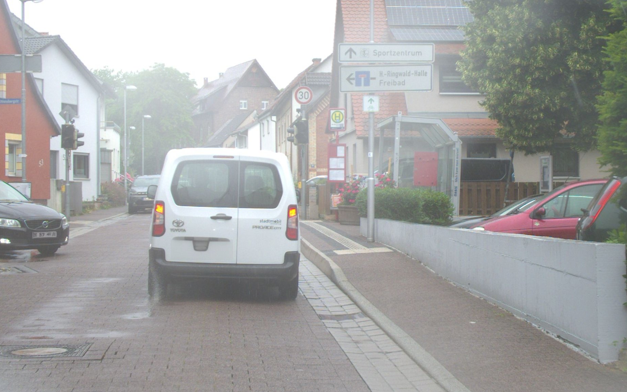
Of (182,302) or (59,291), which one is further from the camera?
(59,291)

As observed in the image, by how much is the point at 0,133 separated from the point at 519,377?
102ft

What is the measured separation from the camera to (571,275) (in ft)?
31.7

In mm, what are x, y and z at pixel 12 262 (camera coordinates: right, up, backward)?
(-4741, -1046, -18452)

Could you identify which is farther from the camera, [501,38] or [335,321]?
[501,38]

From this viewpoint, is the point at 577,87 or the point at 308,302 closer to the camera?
the point at 308,302

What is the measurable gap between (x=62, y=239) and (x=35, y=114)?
12.5m

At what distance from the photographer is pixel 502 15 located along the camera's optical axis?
83.2 feet

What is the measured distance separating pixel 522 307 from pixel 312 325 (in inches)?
81.1

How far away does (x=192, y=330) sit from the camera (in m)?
10.9

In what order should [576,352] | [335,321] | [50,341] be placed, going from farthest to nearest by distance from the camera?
[335,321] → [50,341] → [576,352]

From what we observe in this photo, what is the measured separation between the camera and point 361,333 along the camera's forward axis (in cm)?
1118

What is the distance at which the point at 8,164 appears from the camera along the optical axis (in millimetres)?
37551

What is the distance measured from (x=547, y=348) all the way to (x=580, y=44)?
1606 cm

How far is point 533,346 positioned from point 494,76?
16387 mm

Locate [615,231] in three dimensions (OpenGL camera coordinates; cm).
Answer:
(281, -33, -1088)

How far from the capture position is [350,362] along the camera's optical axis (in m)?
9.45

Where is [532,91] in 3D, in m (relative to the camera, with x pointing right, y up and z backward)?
(4.56, 2.16, -24.28)

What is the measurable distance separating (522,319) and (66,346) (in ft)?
13.9

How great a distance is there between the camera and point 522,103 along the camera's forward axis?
2473 cm

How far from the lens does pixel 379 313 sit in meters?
12.5

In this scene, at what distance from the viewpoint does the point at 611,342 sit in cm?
877

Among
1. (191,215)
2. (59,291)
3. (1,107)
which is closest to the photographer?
(191,215)
